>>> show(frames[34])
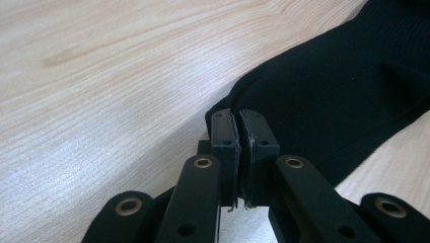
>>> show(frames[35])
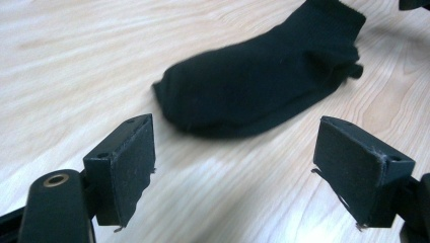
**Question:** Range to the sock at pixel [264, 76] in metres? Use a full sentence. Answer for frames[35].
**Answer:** The range from the camera to the sock at pixel [264, 76] is 0.178 meters.

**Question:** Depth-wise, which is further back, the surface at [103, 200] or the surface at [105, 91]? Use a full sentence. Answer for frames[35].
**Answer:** Between the surface at [103, 200] and the surface at [105, 91], the object deeper in the scene is the surface at [105, 91].

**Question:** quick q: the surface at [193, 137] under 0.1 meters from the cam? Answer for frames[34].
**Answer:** no

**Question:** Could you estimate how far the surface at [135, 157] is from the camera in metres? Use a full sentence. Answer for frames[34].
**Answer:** Seen from the camera, the surface at [135, 157] lies at a depth of 0.119 meters.

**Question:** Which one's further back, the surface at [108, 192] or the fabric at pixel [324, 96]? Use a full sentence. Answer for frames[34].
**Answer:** Checking the surface at [108, 192] against the fabric at pixel [324, 96], the farther from the camera turns out to be the fabric at pixel [324, 96].

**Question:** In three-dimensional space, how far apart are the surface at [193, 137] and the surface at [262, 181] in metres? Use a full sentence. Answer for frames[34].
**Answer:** The surface at [193, 137] and the surface at [262, 181] sit about 0.059 meters from each other.

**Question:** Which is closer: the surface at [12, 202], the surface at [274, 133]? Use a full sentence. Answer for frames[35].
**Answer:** When the surface at [12, 202] and the surface at [274, 133] are compared by distance to the camera, the closer is the surface at [12, 202].

